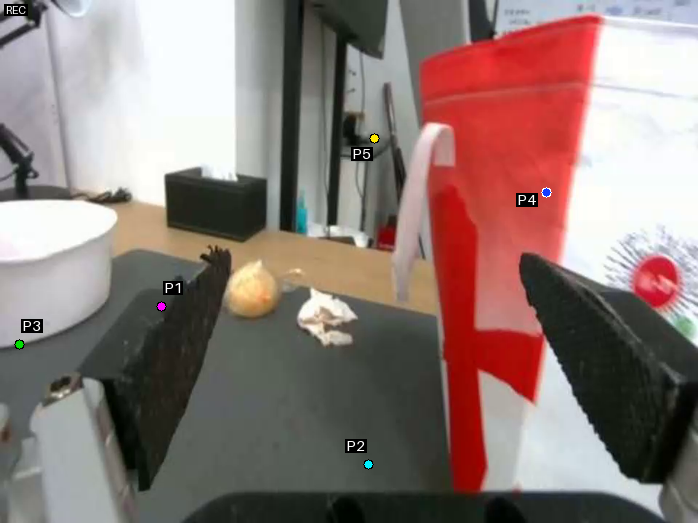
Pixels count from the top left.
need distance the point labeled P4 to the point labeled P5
2381 mm

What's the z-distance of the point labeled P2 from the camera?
339 mm

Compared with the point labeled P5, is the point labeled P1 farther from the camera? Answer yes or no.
no

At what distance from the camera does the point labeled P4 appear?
195 mm

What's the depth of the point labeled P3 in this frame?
431 mm

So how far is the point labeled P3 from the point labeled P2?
439 mm

